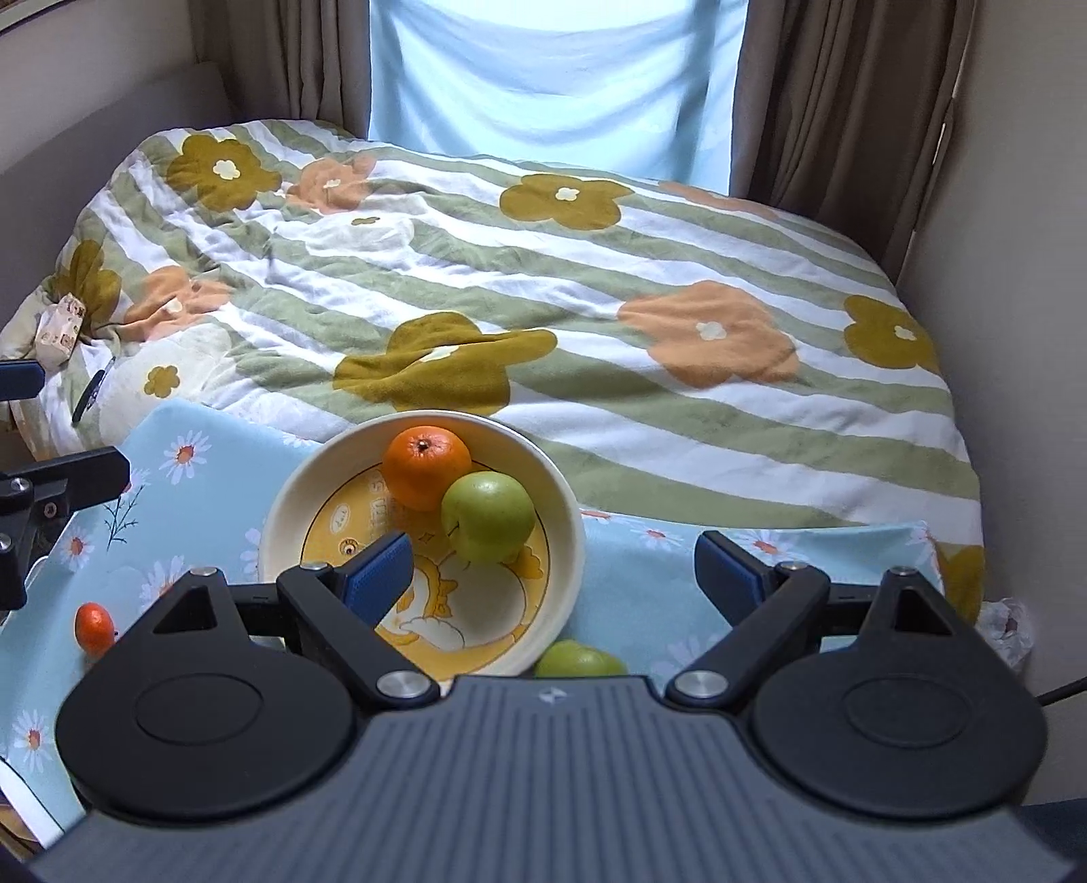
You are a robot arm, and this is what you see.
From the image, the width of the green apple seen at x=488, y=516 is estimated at 6 cm.
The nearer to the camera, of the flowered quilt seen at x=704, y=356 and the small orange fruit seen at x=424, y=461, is the small orange fruit.
